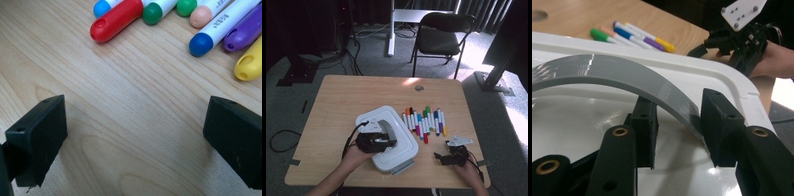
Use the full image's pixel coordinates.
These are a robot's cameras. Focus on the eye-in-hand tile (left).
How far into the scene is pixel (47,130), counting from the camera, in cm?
6.8cm.
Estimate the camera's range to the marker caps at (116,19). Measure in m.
0.126m.
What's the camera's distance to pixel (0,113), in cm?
10.2cm.
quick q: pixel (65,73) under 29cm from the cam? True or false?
True.
